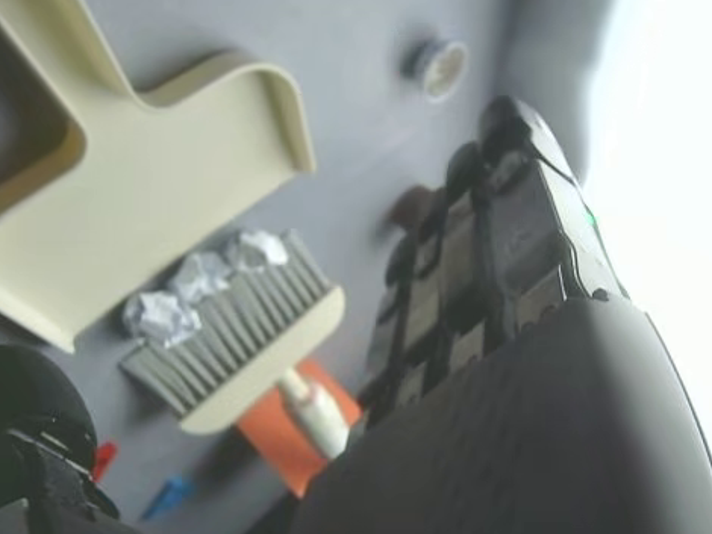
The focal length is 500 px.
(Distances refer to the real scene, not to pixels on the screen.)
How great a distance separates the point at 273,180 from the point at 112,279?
0.378ft

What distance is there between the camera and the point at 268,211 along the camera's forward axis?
0.369 metres

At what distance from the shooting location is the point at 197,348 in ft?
1.252

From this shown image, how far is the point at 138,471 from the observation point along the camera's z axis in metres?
0.475

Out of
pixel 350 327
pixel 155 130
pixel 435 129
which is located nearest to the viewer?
pixel 155 130

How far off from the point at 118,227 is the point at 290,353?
0.194 m

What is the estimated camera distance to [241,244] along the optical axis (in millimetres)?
343

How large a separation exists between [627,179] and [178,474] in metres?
0.562

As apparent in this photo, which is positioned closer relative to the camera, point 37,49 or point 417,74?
point 37,49

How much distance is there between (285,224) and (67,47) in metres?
0.197

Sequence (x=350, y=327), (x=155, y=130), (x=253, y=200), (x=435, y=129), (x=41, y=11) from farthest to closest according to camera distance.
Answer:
(x=350, y=327)
(x=435, y=129)
(x=253, y=200)
(x=155, y=130)
(x=41, y=11)

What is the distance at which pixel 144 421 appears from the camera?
1.401ft

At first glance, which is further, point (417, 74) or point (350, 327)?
point (350, 327)

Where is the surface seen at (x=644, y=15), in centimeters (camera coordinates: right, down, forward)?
(21.3, -18.6, 36.4)

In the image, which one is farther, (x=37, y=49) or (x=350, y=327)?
(x=350, y=327)

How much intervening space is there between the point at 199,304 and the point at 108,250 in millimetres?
93

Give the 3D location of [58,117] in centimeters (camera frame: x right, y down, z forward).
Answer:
(-12.4, -6.2, 22.9)

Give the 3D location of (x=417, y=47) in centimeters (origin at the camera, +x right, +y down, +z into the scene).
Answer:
(4.5, -15.8, 37.4)

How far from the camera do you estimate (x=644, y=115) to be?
42.1 cm

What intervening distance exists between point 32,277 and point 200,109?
117 millimetres

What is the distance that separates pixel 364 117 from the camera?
0.381 m

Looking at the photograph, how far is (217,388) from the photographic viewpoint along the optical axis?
1.338 feet

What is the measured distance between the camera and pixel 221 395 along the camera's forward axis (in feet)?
1.342
